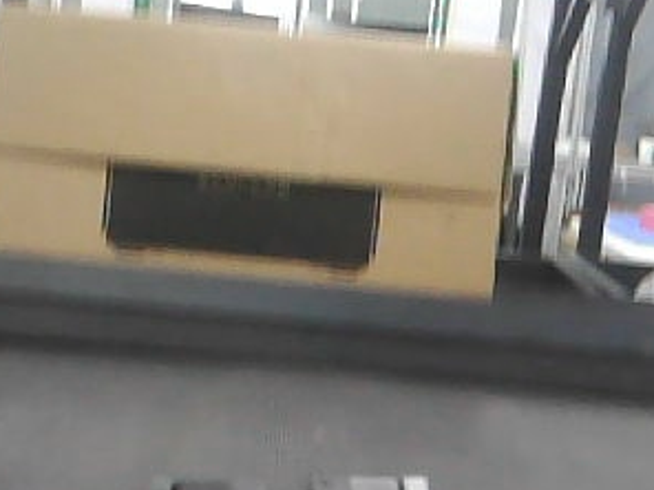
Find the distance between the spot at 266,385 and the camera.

about 90.1 cm

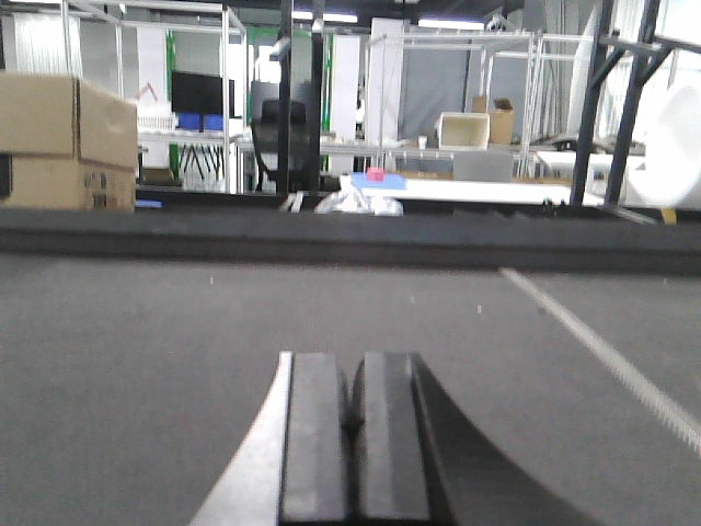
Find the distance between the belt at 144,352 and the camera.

about 60.3 cm

